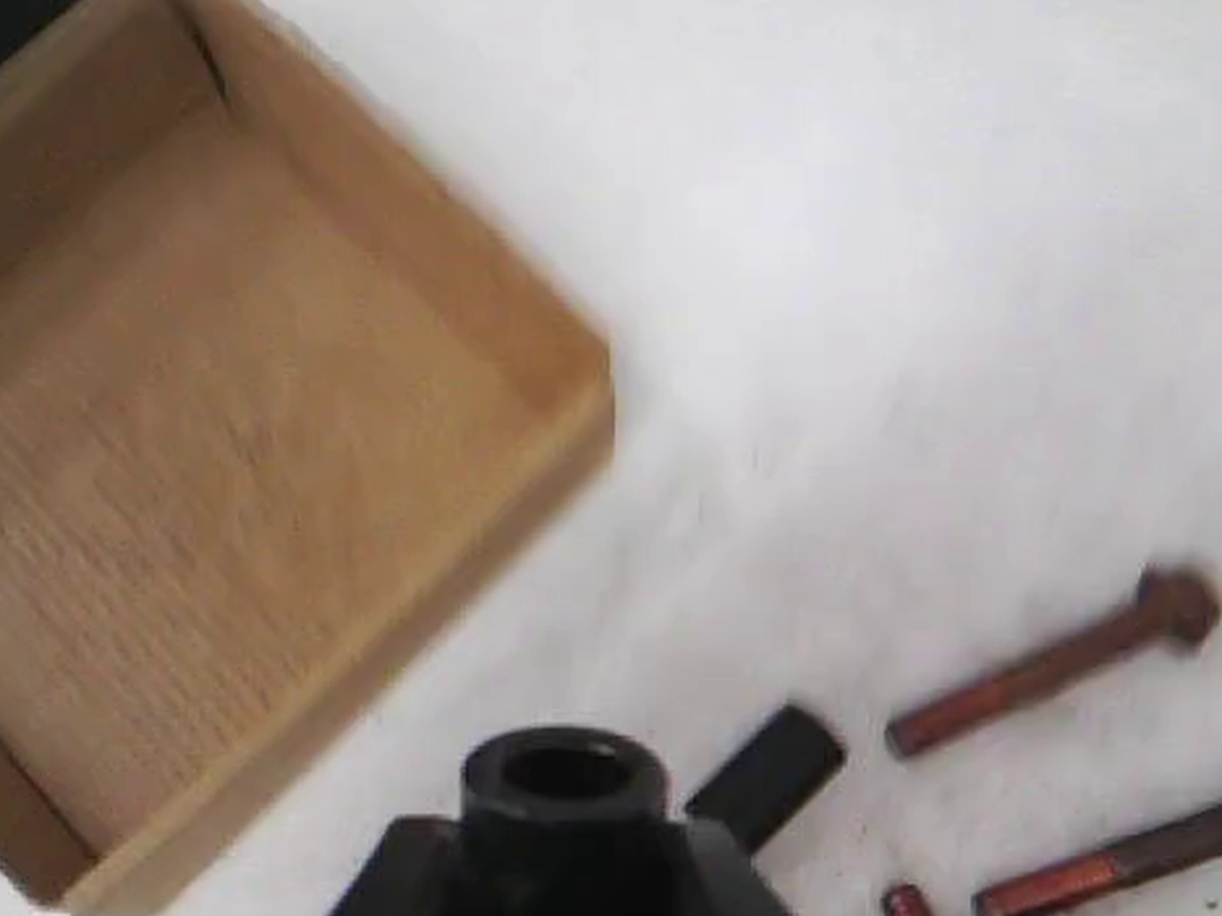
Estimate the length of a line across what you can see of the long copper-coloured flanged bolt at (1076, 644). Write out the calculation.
True size ≈ 6.3 cm
Endpoints: (929, 701), (1215, 592)
Apparent size = √((1215 − 929)² + (701 − 592)²) = 306 px
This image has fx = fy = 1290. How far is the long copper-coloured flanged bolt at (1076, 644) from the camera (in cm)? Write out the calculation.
Depth = focal length × true size ÷ apparent size = 1290 × 6.3 ÷ 306 = 26.6 cm
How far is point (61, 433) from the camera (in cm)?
32.9
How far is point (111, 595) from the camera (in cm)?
31.4
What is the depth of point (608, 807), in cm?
9.9
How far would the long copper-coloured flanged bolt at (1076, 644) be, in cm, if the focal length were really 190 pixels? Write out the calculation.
Depth = focal length × true size ÷ apparent size = 190 × 6.3 ÷ 306 = 3.9 cm
